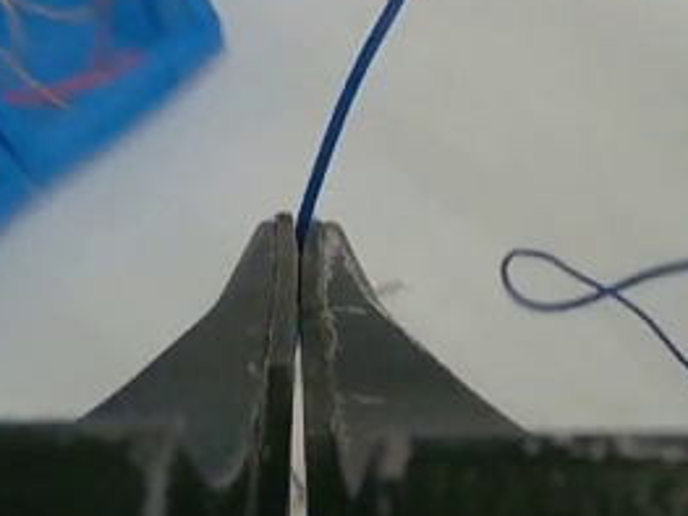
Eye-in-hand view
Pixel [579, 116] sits sixty-six centimetres from the camera.
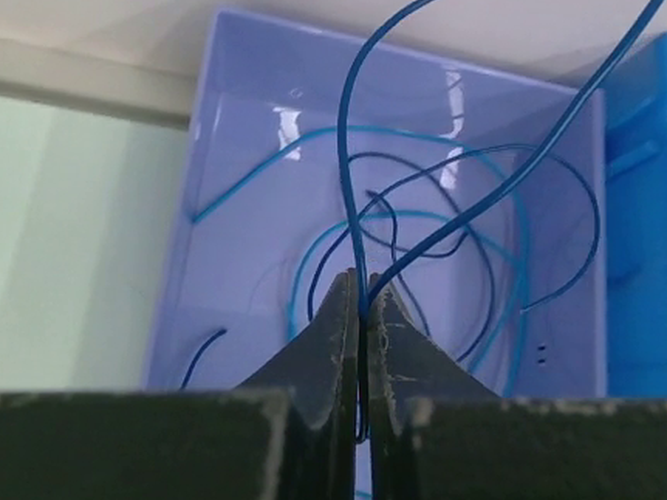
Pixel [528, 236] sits twenty-nine centimetres from the camera.
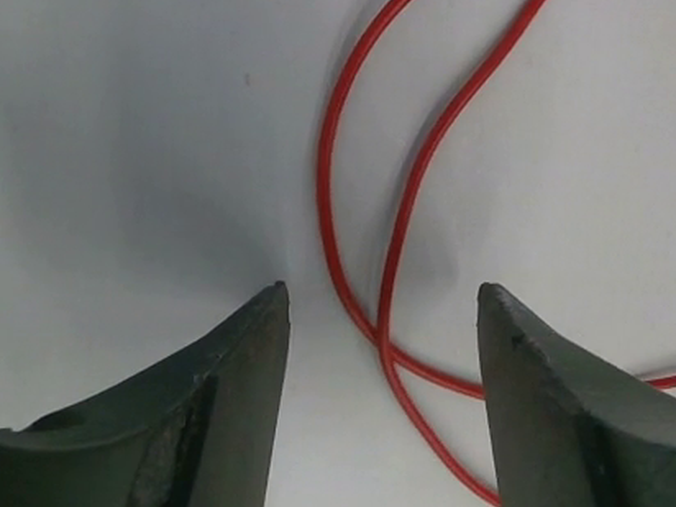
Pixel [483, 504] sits nineteen centimetres from the camera.
